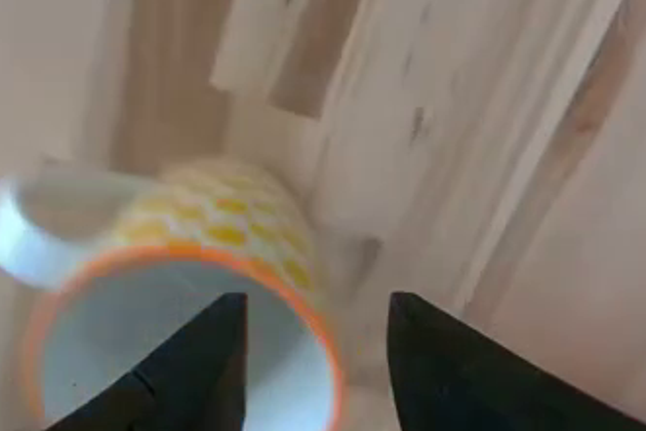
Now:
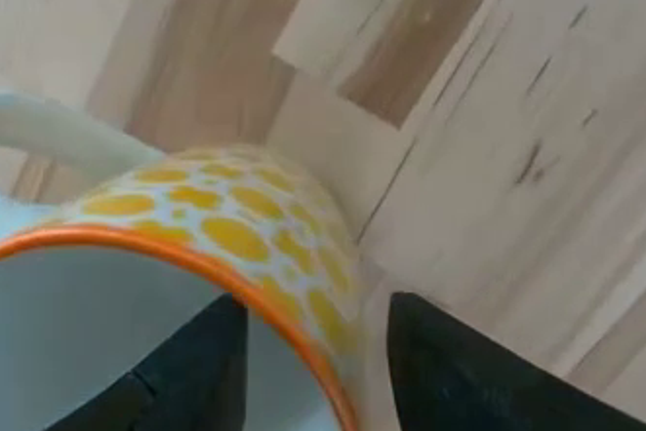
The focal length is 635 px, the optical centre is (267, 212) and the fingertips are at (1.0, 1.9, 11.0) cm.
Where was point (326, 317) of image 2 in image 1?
[296, 273]
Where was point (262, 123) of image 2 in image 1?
[216, 136]
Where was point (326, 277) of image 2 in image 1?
[290, 246]
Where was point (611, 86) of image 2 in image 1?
[461, 57]
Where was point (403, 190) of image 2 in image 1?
[330, 165]
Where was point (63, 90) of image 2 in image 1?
[52, 143]
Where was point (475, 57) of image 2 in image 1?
[359, 56]
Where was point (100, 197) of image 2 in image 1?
[130, 227]
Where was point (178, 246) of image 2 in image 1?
[194, 249]
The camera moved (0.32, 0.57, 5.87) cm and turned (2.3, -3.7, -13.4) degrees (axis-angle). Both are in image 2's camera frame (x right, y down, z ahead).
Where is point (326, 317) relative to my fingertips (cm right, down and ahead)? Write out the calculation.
In image 1: (296, 273)
Lens distortion: small
With the camera's turn undone = (296, 273) rotated by (-2.3, 3.7, 13.4) degrees = (319, 309)
Parallax in y = 309 − 317 = -8 px, too small to triangulate
Estimated depth ≈ 10.5 cm
Right of the camera = (x − centre x) × depth / focal length = (326 − 267) × 10.5 / 635 = 1.0 cm
Down from the camera = (y − centre y) × depth / focal length = (317 − 212) × 10.5 / 635 = 1.7 cm
Offset = (right, down, depth) − fingertips = (1.0, 1.7, 10.5) − (1.0, 1.9, 11.0) = (0.0, -0.2, -0.5) cm
Would closing now pinch that exact spot? yes
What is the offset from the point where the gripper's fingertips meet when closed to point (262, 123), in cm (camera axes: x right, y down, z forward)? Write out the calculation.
In image 1: (216, 136)
Lens distortion: small
With the camera's turn undone = (216, 136) rotated by (-2.3, 3.7, 13.4) degrees = (273, 157)
Parallax in y = 157 − 123 = 34 px
Pixels from centre = 157 − 212 = -55 px
Depth = (focal length × move down − pixels from centre × move ahead) / parallax = (635 × 0.57 − (-55) × 5.87) / 34 = (361.95 − (-322.85)) / 34 = 684.8 / 34 = 20.1 cm
Right of the camera = (x − centre x) × depth / focal length = (262 − 267) × 20.1 / 635 = -0.2 cm
Down from the camera = (y − centre y) × depth / focal length = (123 − 212) × 20.1 / 635 = -2.8 cm
Offset = (right, down, depth) − fingertips = (-0.2, -2.8, 20.1) − (1.0, 1.9, 11.0) = (-1.2, -4.7, 9.1) cm
Would closing now pinch that exact spot? no
